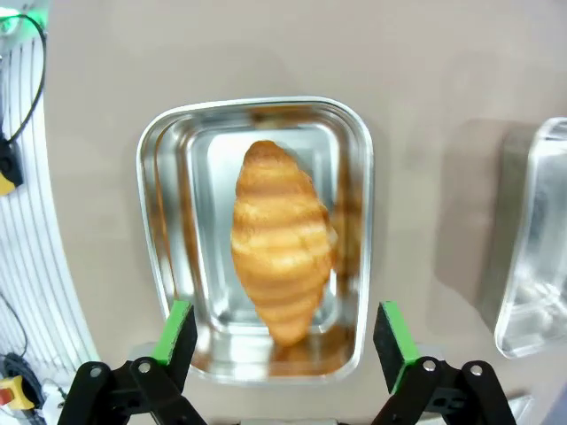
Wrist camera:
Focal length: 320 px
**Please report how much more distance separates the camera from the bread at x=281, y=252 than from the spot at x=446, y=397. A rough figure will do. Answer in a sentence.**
Along the optical axis, the bread at x=281, y=252 lies beyond the spot at x=446, y=397 by 11 centimeters.

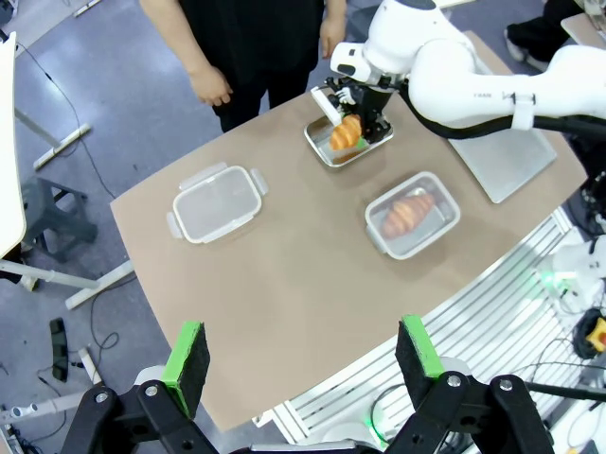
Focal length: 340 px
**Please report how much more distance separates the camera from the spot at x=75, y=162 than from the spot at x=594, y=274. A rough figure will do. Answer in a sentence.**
Along the optical axis, the spot at x=75, y=162 lies beyond the spot at x=594, y=274 by 112 centimeters.

